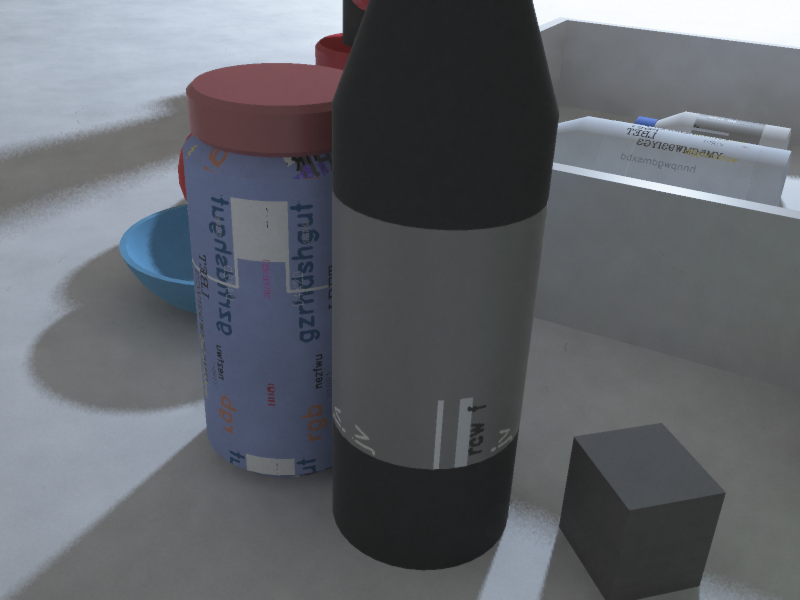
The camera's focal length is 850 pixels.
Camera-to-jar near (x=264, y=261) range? Maybe 253 millimetres.
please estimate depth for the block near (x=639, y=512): I'd say 238 millimetres.
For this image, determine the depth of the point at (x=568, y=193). Approximately 375 millimetres.
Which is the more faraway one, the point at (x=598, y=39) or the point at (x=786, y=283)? The farther one is the point at (x=598, y=39).
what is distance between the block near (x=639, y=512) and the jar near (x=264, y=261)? Somewhere around 130 millimetres.
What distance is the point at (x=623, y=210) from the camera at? 366 millimetres, roughly.
